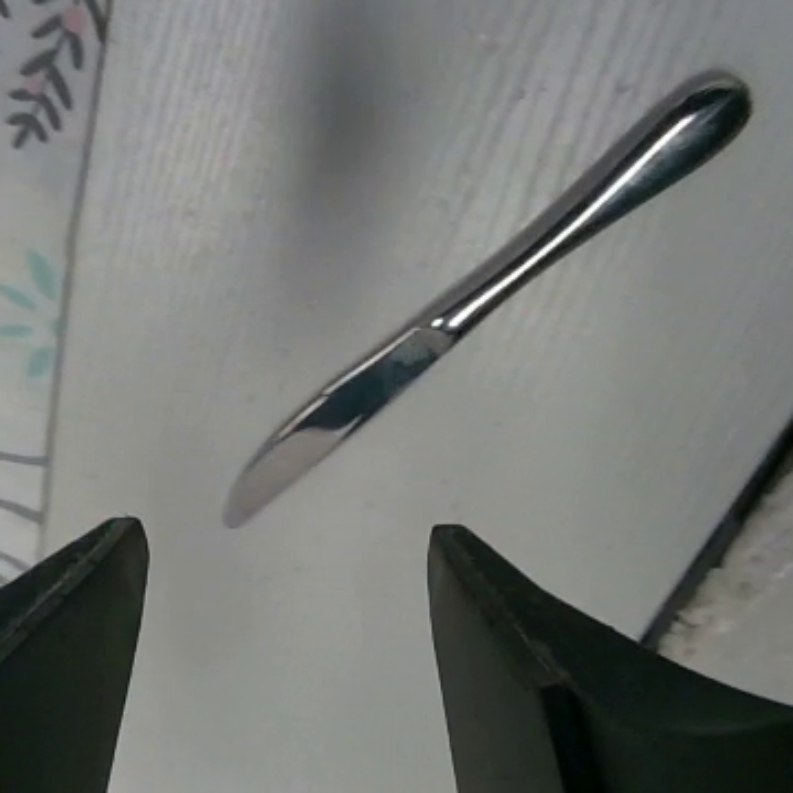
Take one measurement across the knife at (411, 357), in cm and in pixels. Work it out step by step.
Physical span: about 18.6 cm
Edge pixels: (222, 516), (742, 83)
Span in the image = sqrt((742 - 222)^2 + (516 - 83)^2) = 677 px
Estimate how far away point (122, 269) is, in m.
0.24
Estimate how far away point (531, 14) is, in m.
0.20
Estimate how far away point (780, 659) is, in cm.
29.4
